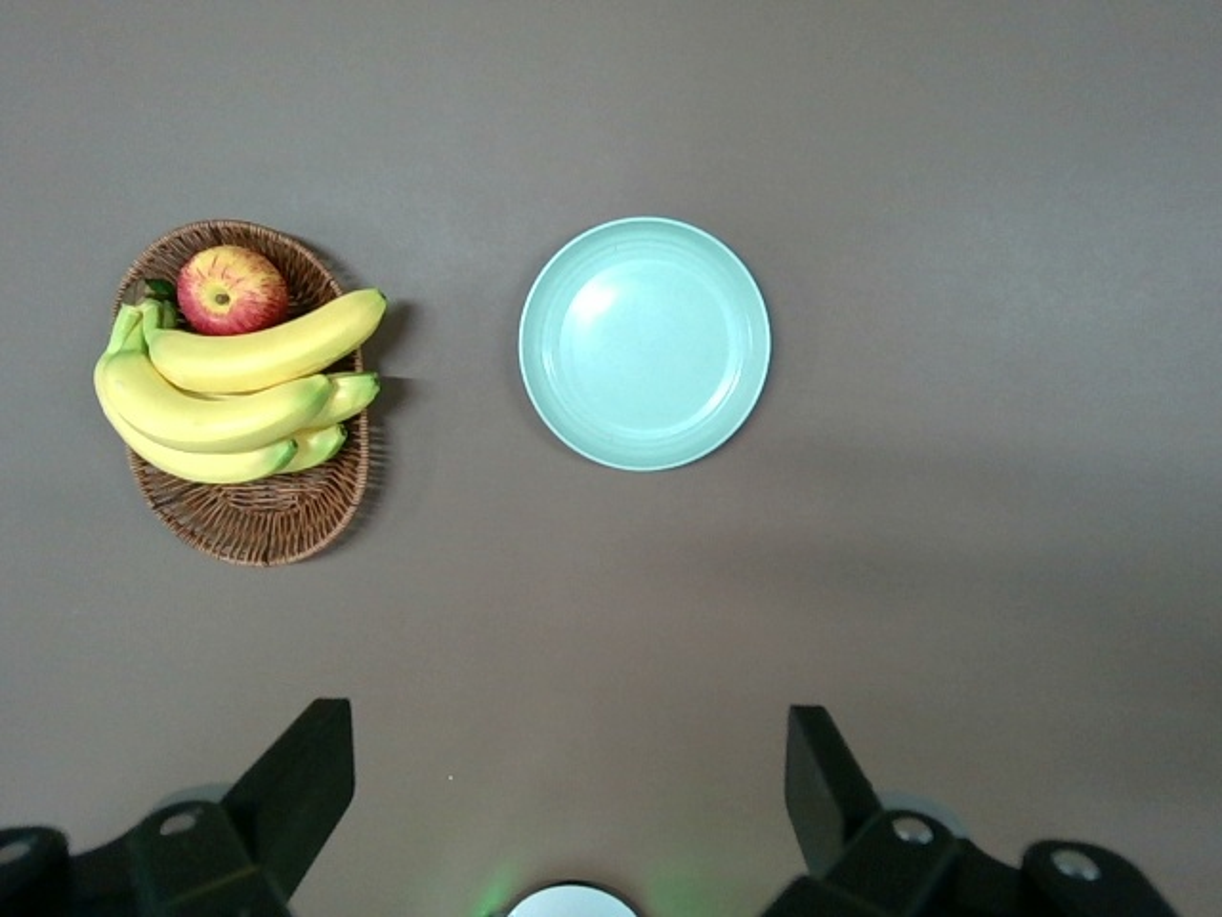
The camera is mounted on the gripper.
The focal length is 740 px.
Q: Is the plate @ (x=642, y=335) less than 9.9 centimeters wide?
[A] Yes
[B] No
A: [B]
Q: Which way, left or right, should the plate @ (x=642, y=335) be dragged across the image to reach the brown wicker basket @ (x=273, y=520)?
[A] left
[B] right
A: [A]
Q: In the displayed image, does the plate @ (x=642, y=335) lie down or up relative to the brown wicker basket @ (x=273, y=520)?
[A] up
[B] down
A: [A]
